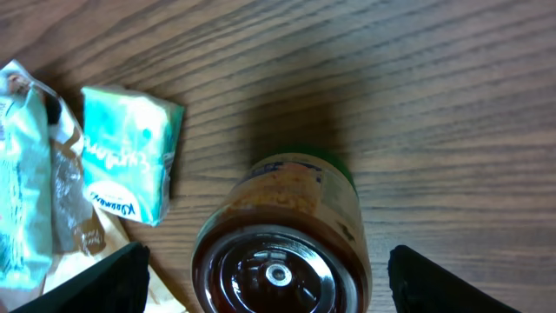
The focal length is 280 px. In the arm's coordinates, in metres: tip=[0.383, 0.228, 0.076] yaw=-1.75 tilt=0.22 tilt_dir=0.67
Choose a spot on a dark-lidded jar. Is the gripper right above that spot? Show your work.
Dark-lidded jar: pixel (281, 256)
Going straight down, the gripper lands at: (274, 259)
Error right in the image ≈ 0.002 m
Error up in the image ≈ 0.002 m
Image right, in the arm's axes = (cos(yaw), sin(yaw)) = (cos(-1.75), sin(-1.75)) = (-0.178, -0.984)
Image up, in the arm's axes = (-sin(yaw), cos(yaw)) = (0.984, -0.178)
Move = error right × image right + error up × image up = 0.002 × (-0.178, -0.984) + 0.002 × (0.984, -0.178) = (0.002, -0.002) m
New position = tip + move = (0.383, 0.228) + (0.002, -0.002) = (0.385, 0.226) m
Length of the move = √(0.002² + (-0.002)²) = 0.003 m
Lined up (within 0.02 m)? 0.003 < 0.02, so yes
